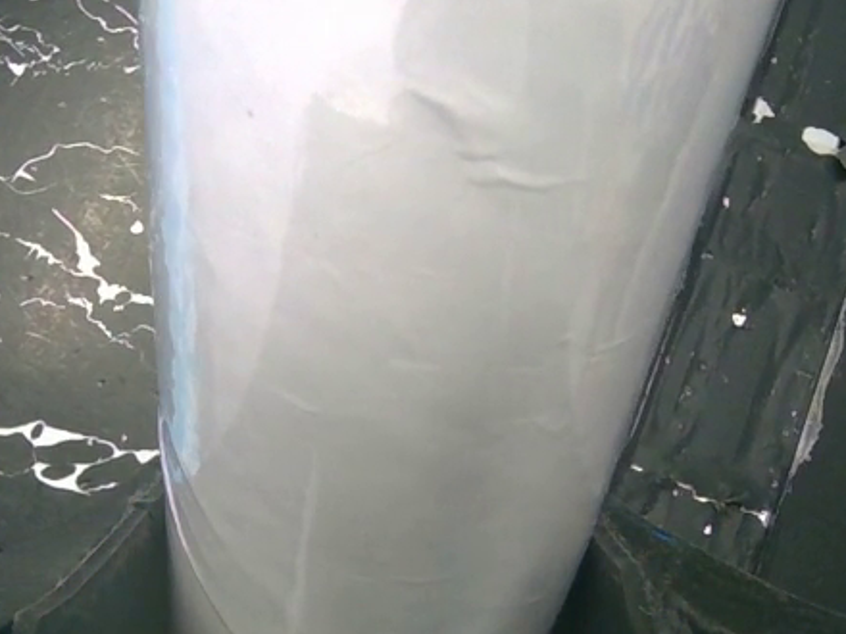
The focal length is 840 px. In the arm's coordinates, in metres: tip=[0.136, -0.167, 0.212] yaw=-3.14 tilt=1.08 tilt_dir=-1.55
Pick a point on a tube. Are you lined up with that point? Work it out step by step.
Tube: pixel (448, 70)
Where the gripper would land if lowered vertically: (362, 464)
Error right in the picture ≈ 0.010 m
Error up in the picture ≈ 0.022 m
Picture right, in the arm's axes = (cos(yaw), sin(yaw)) = (cos(-3.14), sin(-3.14)) = (-1.000, -0.002)
Picture up, in the arm's axes = (-sin(yaw), cos(yaw)) = (0.002, -1.000)
Move = error right × picture right + error up × picture up = 0.010 × (-1.000, -0.002) + 0.022 × (0.002, -1.000) = (-0.010, -0.022) m
New position = tip + move = (0.136, -0.167) + (-0.010, -0.022) = (0.126, -0.189) m
Distance to move = √((-0.010)² + (-0.022)²) = 0.024 m
Lined up (within 0.02 m)? 0.024 ≥ 0.02, so no
